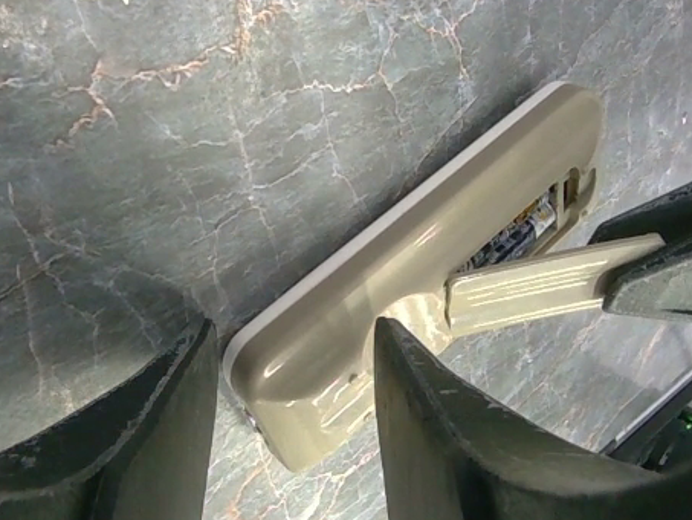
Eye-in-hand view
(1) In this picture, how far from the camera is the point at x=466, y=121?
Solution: 18.4 centimeters.
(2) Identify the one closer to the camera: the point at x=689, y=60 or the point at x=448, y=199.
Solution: The point at x=448, y=199.
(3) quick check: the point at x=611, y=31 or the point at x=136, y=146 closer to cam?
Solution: The point at x=136, y=146.
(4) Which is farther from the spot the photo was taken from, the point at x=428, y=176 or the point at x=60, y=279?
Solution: The point at x=428, y=176.
